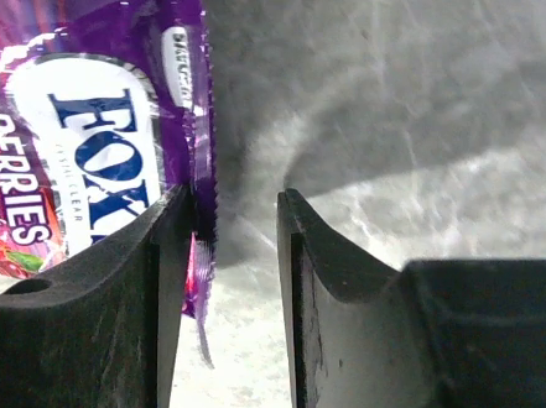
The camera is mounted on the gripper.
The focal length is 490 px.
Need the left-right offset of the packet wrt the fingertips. Left: 51 millimetres
